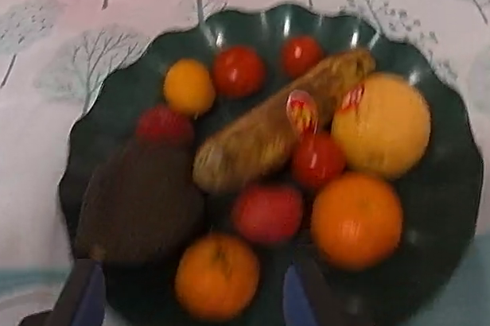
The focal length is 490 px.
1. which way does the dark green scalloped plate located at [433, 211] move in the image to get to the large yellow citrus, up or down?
up
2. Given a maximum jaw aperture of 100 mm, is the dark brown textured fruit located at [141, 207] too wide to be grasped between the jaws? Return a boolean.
false
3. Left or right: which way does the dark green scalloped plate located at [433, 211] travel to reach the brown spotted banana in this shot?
left
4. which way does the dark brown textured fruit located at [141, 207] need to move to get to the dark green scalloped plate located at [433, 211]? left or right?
right
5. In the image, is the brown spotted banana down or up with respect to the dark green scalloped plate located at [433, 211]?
up
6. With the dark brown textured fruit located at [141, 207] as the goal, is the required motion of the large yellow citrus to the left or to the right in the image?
left
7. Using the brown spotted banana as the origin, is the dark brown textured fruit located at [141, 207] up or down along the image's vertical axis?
down
